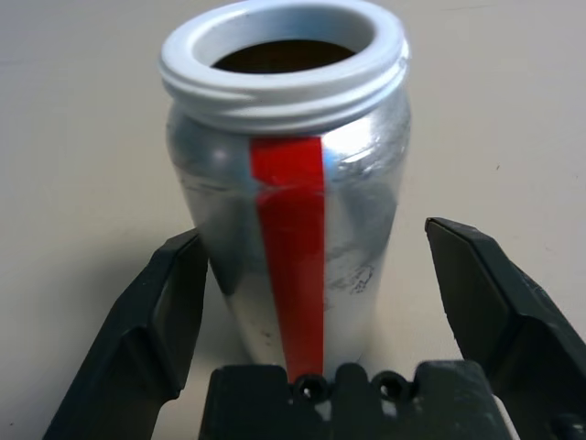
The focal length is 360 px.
### how far apart the point at column 313, row 148 and the bottle seen at column 294, row 212
13 millimetres.

### How far off is the point at column 317, row 301 from the point at column 125, row 302?
[A] 94 millimetres
[B] 21 millimetres
[C] 44 millimetres
[D] 10 millimetres
C

### What's the z-distance of the point at column 165, row 375 from the camera?
[A] 537 millimetres
[B] 82 millimetres
[C] 154 millimetres
[D] 287 millimetres
B

### How far are the point at column 260, row 384 and the point at column 165, row 375 from each other?
[A] 33 millimetres
[B] 8 millimetres
[C] 16 millimetres
A

### How far is the bottle seen at column 294, row 212 from me, looking through this camera?
[A] 33 millimetres
[B] 71 millimetres
[C] 151 millimetres
[D] 322 millimetres
B

### Estimate how far from the lens the point at column 125, row 302 is.
[A] 80 millimetres
[B] 56 millimetres
A

### What's the front-to-back distance from the point at column 260, row 384 to the point at column 317, row 301, relative to the camera?
[A] 27 millimetres
[B] 6 millimetres
[C] 13 millimetres
A

